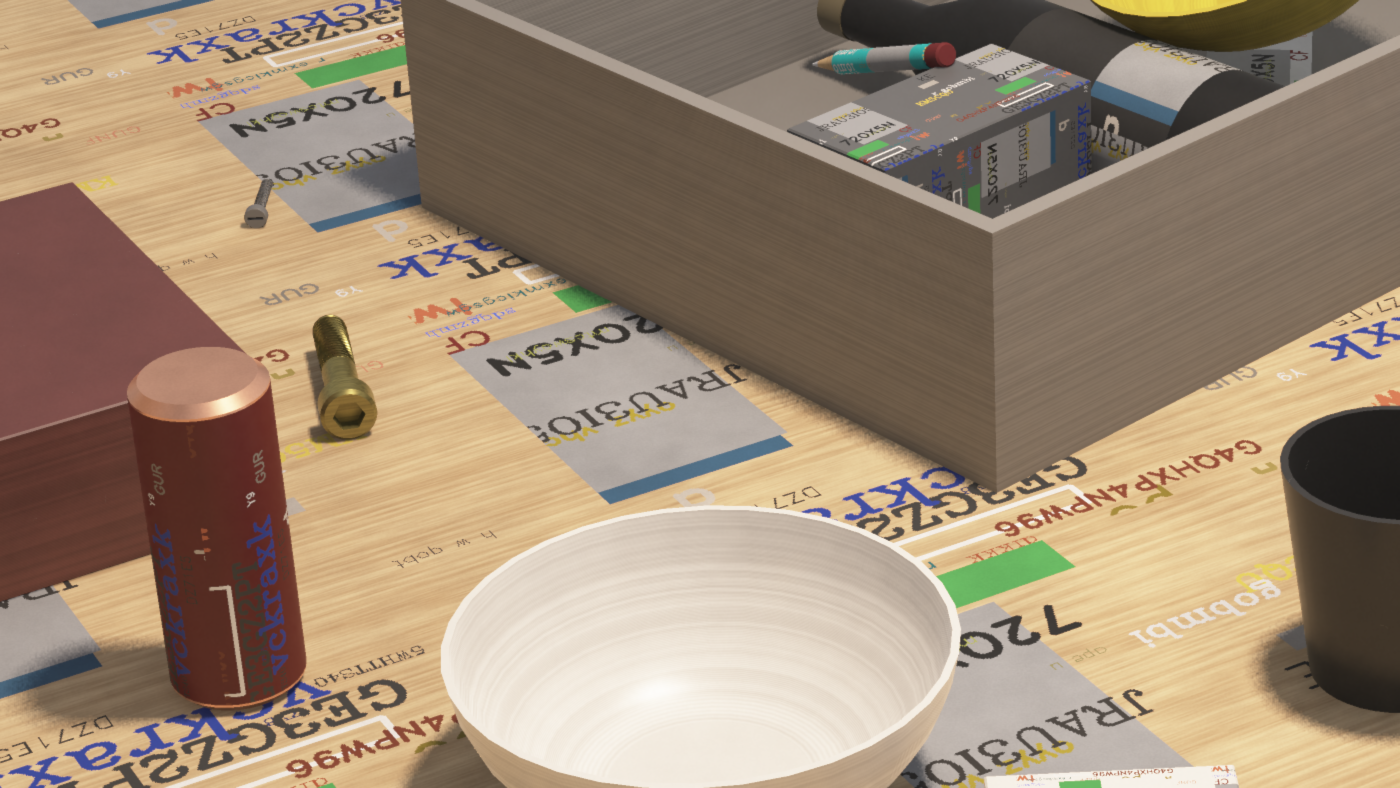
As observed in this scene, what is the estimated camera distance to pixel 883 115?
161.7 cm

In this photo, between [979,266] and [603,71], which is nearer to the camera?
[979,266]

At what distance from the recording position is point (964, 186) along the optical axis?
5.267ft

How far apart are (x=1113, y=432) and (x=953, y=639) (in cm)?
27.8

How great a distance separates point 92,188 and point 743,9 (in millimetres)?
345

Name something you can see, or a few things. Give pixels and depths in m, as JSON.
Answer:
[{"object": "bolt", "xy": [258, 209], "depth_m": 1.724}, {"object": "marker", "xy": [890, 58], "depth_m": 1.690}]

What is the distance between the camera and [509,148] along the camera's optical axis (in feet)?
5.449

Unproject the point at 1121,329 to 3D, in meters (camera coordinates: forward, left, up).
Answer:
(1.486, -0.177, 0.027)

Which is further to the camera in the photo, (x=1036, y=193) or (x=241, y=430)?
(x=1036, y=193)

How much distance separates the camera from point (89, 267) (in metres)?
1.536

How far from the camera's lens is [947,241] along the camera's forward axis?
1434 millimetres

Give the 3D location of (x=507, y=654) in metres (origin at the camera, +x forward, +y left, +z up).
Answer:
(1.308, 0.071, -0.096)

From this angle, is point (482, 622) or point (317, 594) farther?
point (317, 594)

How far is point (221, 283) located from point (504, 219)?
0.138 meters

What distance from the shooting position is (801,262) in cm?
151.5

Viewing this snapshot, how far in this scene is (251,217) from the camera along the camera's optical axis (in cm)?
172.9

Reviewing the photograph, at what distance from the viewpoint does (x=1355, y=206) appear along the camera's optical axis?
1.566 metres

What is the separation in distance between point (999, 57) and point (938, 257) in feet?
0.827
